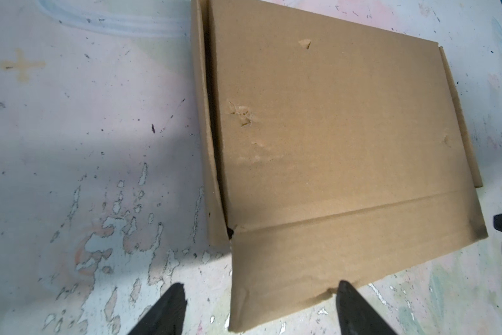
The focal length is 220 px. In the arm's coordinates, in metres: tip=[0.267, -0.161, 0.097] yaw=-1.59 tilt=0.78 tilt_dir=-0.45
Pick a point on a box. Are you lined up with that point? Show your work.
Box: at (341, 167)
Going straight down, the gripper lands at: (235, 266)
Gap right in the image ≈ 0.081 m
Gap up in the image ≈ 0.061 m
Image right, in the arm's axes = (cos(yaw), sin(yaw)) = (cos(-1.59), sin(-1.59)) = (-0.019, -1.000)
Image up, in the arm's axes = (-sin(yaw), cos(yaw)) = (1.000, -0.019)
Move = gap right × image right + gap up × image up = 0.081 × (-0.019, -1.000) + 0.061 × (1.000, -0.019) = (0.059, -0.082) m
Target = tip + move = (0.267, -0.161) + (0.059, -0.082) = (0.326, -0.243) m
Distance to move = √(0.059² + (-0.082)²) = 0.101 m
Lined up (within 0.02 m)? 0.101 ≥ 0.02, so no
